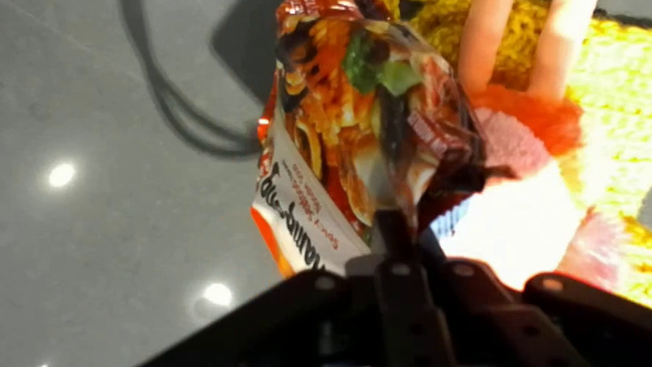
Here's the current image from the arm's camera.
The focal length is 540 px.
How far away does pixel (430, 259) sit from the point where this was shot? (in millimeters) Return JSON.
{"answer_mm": 137}
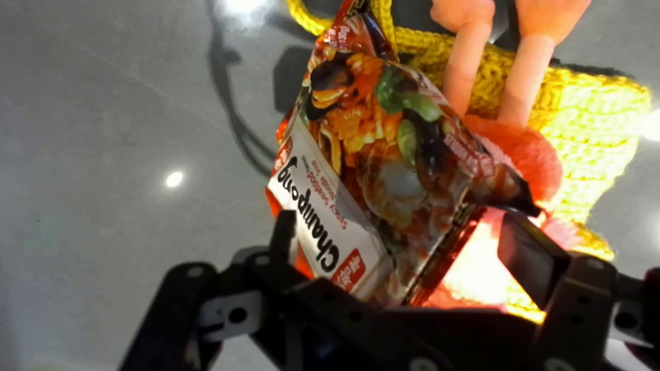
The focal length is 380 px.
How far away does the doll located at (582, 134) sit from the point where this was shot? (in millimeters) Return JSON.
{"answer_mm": 219}
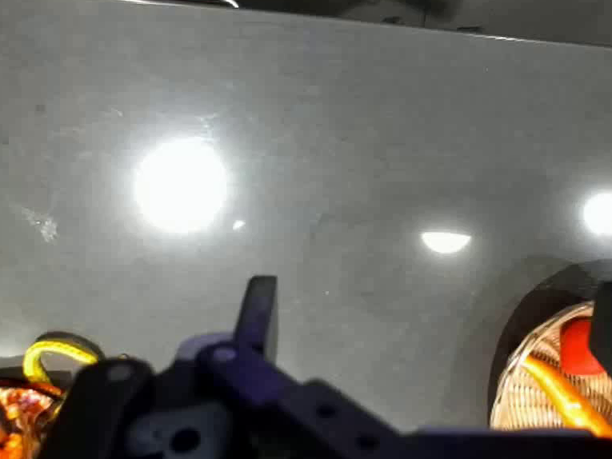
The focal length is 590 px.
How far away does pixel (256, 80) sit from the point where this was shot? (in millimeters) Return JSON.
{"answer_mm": 428}
